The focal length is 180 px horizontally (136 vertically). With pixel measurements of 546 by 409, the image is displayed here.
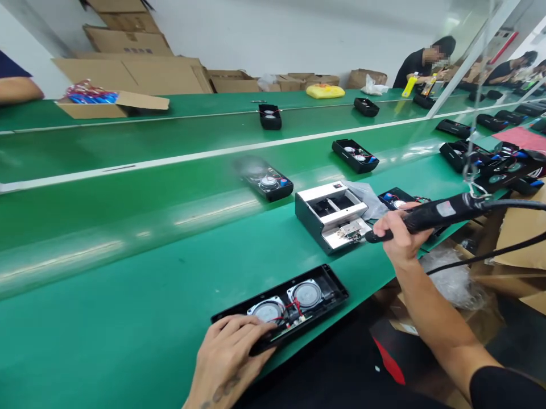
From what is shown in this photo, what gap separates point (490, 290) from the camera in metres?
0.547

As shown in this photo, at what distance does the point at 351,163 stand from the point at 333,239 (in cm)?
45.4

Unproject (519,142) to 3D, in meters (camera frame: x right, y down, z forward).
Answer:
(1.525, -0.539, 0.705)

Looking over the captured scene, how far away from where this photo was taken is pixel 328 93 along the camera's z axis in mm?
1210

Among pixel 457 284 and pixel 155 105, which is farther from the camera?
pixel 155 105

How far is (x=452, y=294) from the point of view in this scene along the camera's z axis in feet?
1.990

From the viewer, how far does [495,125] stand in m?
0.837

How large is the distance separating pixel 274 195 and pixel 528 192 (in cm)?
107.8

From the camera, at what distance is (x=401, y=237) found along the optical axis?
20.9cm

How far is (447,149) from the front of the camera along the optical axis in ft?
2.125

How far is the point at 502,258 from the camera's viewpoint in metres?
0.429

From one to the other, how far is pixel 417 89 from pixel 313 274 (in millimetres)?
2435

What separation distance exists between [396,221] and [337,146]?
0.615 metres

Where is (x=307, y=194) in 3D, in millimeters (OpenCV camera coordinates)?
(77, -30, 407)

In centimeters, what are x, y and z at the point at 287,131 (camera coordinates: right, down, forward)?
(8.0, -52.1, 98.2)

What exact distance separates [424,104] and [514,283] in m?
1.815

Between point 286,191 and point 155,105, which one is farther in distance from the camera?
point 155,105

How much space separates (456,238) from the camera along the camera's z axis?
76.6cm

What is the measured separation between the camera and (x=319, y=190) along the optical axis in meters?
0.410

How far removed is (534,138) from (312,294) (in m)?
2.037
